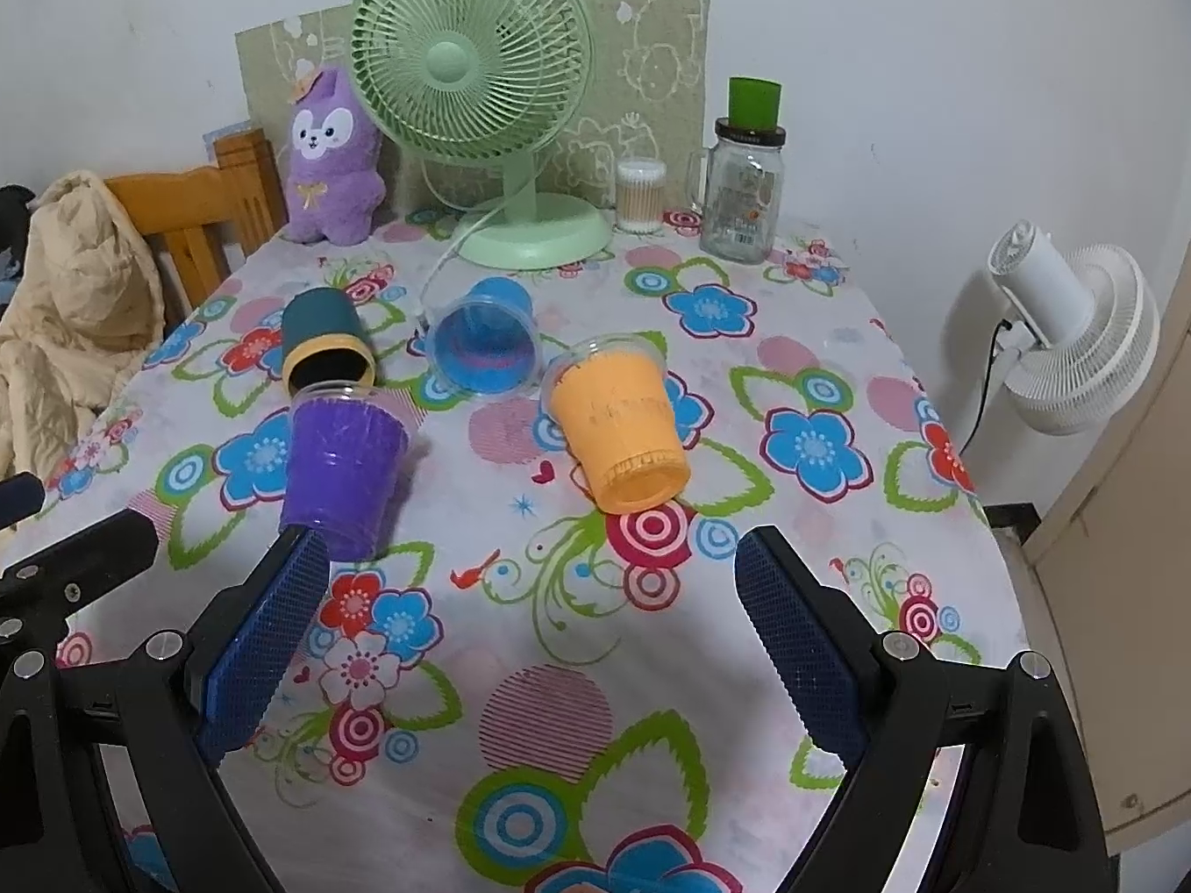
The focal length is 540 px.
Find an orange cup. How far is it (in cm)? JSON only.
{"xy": [605, 394], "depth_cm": 28.3}
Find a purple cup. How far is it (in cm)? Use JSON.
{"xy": [347, 441], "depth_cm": 26.6}
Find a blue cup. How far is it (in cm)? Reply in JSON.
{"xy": [483, 342], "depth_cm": 38.1}
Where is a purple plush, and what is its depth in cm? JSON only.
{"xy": [332, 172], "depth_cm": 55.8}
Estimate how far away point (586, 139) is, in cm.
60.0
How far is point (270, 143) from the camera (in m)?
0.633
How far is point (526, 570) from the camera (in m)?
0.270
